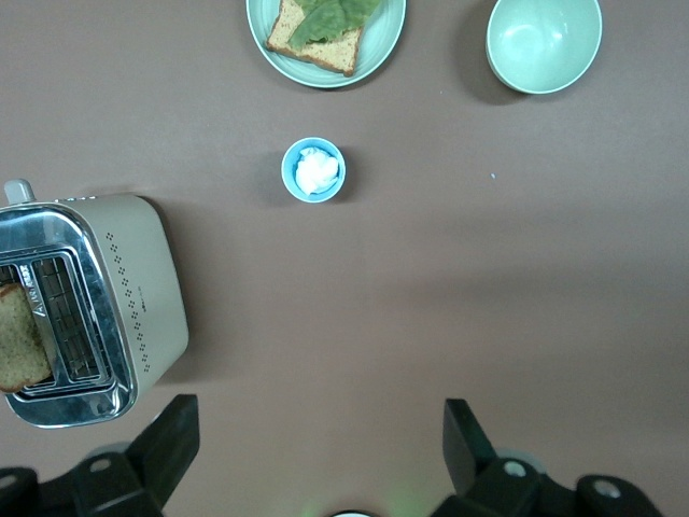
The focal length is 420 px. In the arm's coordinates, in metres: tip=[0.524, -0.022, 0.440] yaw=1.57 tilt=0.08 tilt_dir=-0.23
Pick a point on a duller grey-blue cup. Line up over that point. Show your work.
Duller grey-blue cup: pixel (313, 170)
Where the gripper would land: (346, 254)
Error right in the image ~ -0.039 m
Error up in the image ~ 0.116 m
Image right, in the arm's axes = (cos(yaw), sin(yaw)) = (cos(1.57), sin(1.57)) = (0.001, 1.000)
Image up, in the arm's axes = (-sin(yaw), cos(yaw)) = (-1.000, 0.001)
Move = error right * image right + error up * image up = -0.039 * (0.001, 1.000) + 0.116 * (-1.000, 0.001) = (-0.116, -0.039) m
Target = tip + move = (0.524, -0.022) + (-0.116, -0.039) = (0.408, -0.061) m
Distance to move = sqrt((-0.116)**2 + (-0.039)**2) = 0.122 m
Lined up before the move (within 0.02 m)? 0.122 >= 0.02, so no
